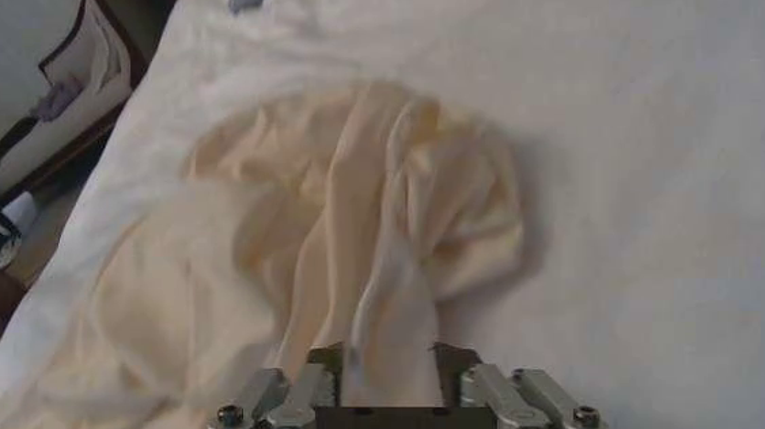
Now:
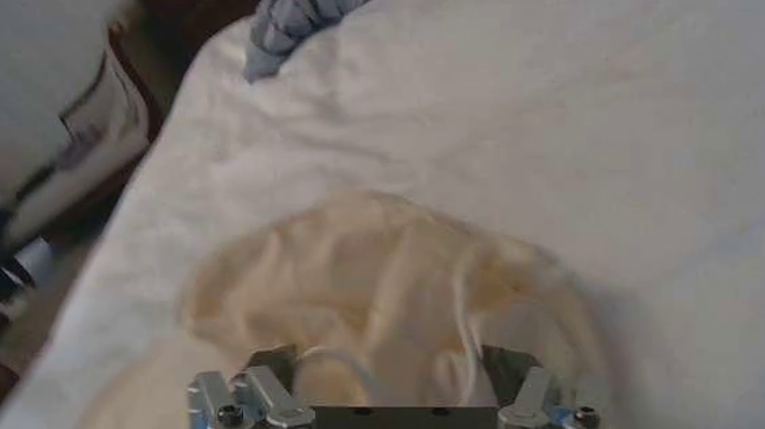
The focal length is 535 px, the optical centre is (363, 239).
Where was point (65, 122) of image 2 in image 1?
[45, 72]
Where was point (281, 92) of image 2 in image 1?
[265, 19]
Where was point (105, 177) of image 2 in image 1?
[88, 126]
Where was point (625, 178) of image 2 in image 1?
[551, 55]
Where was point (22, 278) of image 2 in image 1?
[9, 230]
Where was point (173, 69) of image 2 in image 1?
[154, 16]
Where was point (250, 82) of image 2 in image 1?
[235, 12]
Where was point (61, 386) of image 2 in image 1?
[73, 277]
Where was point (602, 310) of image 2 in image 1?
[523, 150]
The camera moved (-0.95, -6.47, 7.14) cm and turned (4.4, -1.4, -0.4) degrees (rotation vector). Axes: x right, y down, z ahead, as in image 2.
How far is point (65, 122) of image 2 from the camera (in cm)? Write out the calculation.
Same point in image 1: (45, 72)
Lens distortion: small
With the camera's turn undone = (45, 72) rotated by (-4.4, 1.4, 0.4) degrees = (70, 116)
Disparity in y = 116 - 122 = -6 px, too small to triangulate
Depth by eye ≈ 343.7 cm
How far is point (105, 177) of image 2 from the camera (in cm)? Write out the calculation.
Same point in image 1: (88, 126)
Lens distortion: small
With the camera's turn undone = (88, 126) rotated by (-4.4, 1.4, 0.4) degrees = (108, 168)
Disparity in y = 168 - 177 = -9 px, too small to triangulate
Depth by eye ≈ 301.2 cm
